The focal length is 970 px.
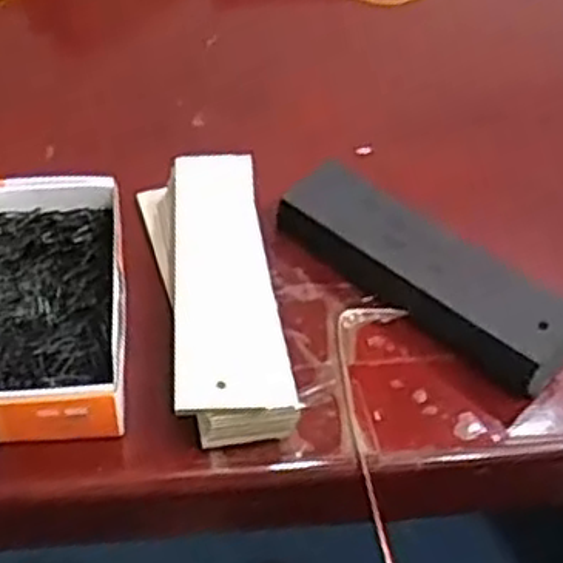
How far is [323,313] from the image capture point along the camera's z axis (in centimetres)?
40.3

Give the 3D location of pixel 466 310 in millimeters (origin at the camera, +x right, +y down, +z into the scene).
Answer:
(69, 12, 384)

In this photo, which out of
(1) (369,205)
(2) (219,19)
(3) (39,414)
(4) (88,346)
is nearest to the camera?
(3) (39,414)

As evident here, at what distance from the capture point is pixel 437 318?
395mm

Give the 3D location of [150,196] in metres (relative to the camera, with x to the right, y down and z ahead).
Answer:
(-0.059, -0.038, 0.432)

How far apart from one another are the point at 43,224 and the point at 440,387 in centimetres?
17.4

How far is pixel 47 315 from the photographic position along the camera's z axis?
38.0cm

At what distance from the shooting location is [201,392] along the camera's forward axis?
0.34 m

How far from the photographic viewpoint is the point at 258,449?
0.36 metres

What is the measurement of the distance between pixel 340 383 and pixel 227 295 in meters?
0.06

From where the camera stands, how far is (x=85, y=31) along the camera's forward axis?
668 millimetres

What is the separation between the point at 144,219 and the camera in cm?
42.8

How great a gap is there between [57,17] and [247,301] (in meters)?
0.37

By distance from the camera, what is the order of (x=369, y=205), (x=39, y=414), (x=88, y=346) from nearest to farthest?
(x=39, y=414) < (x=88, y=346) < (x=369, y=205)

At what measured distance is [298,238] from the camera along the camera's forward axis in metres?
0.43

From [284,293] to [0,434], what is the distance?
13.3 cm

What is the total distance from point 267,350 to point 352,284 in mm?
66

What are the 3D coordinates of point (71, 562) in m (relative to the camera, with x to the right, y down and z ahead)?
(-0.221, 0.298, 0.999)

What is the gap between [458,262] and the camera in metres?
0.40

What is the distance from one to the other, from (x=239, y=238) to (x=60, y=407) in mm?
103

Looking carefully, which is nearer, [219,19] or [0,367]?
[0,367]

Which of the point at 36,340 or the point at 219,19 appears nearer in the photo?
the point at 36,340
